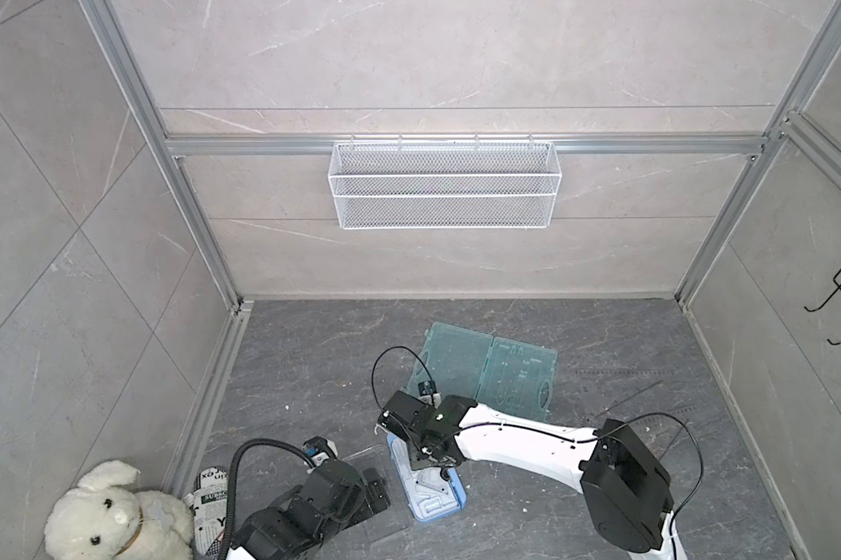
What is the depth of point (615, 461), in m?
0.577
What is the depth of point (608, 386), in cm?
105.8
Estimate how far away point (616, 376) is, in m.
1.074
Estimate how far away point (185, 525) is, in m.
0.830
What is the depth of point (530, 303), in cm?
122.3
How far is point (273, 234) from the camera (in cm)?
111.7
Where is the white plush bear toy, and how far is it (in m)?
(152, 538), 0.762 m
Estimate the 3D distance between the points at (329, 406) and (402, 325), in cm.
28.0
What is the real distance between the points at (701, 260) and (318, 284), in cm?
96.9
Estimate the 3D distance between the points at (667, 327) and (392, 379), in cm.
69.3
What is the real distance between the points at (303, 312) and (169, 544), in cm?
60.2
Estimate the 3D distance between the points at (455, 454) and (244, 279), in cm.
84.9
